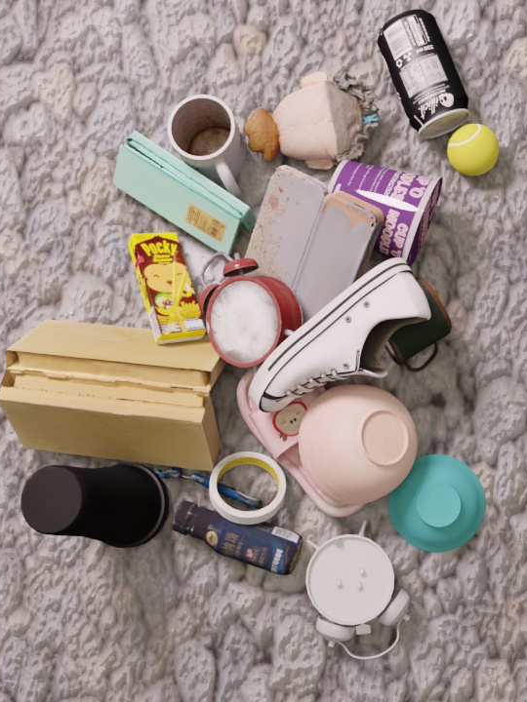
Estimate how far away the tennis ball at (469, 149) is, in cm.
114.2
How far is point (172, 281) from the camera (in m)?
1.116
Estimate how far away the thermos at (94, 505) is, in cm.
104.0
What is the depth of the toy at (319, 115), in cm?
115.1
